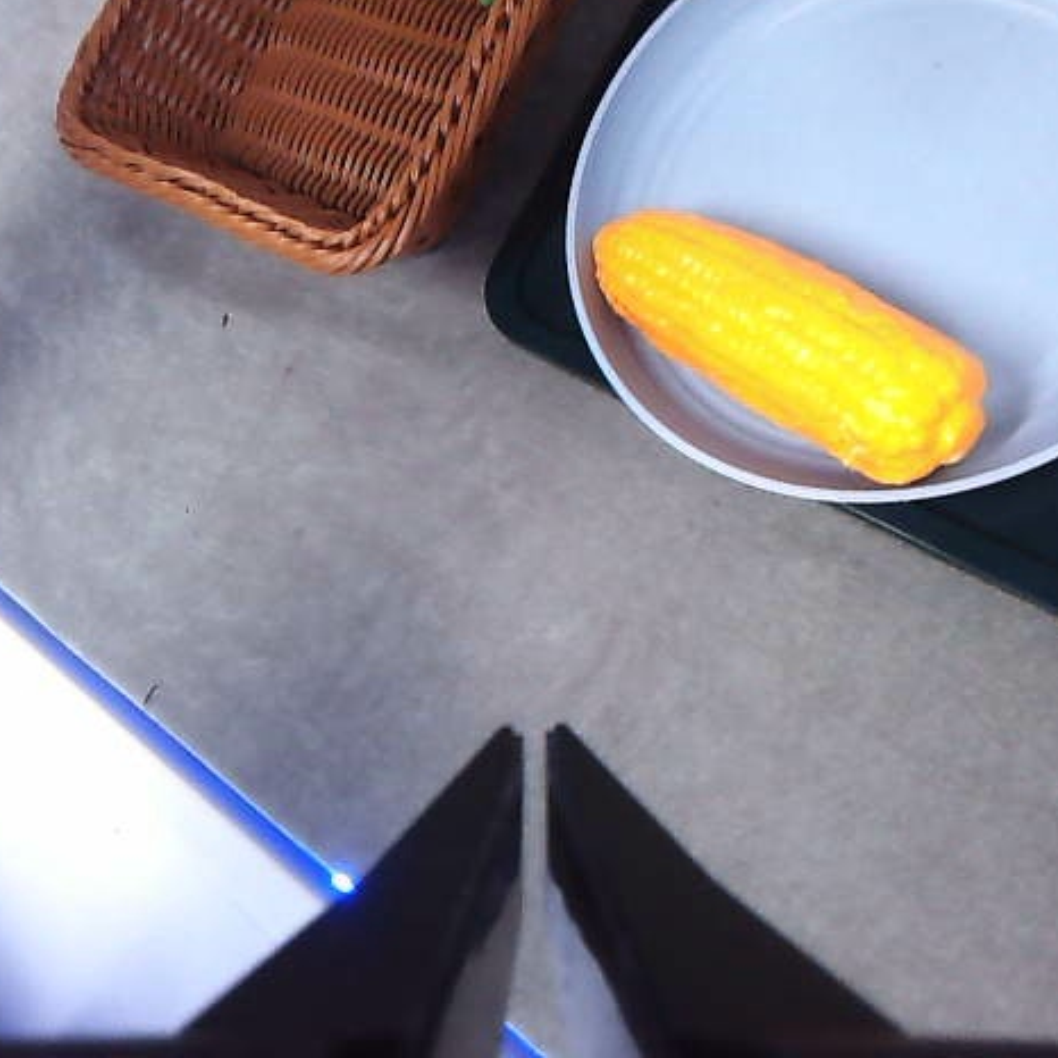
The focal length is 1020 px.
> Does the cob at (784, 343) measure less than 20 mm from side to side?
No
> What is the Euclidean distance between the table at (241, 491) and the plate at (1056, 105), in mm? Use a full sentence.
The vector from the table at (241, 491) to the plate at (1056, 105) has a length of 319 mm.
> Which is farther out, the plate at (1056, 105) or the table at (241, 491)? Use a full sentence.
Of the plate at (1056, 105) and the table at (241, 491), the more remote from the camera is the table.
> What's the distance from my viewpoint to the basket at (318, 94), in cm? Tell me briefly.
The depth of the basket at (318, 94) is 44 cm.
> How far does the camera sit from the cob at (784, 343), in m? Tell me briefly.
The depth of the cob at (784, 343) is 0.29 m.
